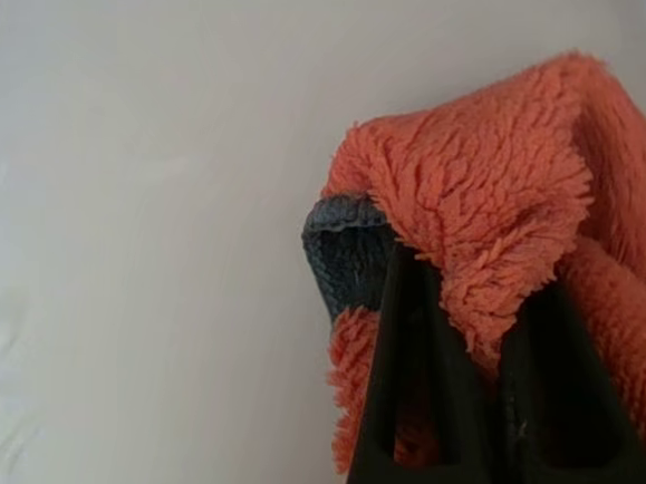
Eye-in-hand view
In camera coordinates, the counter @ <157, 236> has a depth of 14.7cm.
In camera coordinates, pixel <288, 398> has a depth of 13.4cm.
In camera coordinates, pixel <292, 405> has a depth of 13.3cm.
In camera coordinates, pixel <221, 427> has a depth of 13.4cm.
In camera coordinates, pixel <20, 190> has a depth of 15.4cm.
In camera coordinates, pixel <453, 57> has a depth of 14.7cm.
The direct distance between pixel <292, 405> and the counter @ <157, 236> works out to 4.3cm.
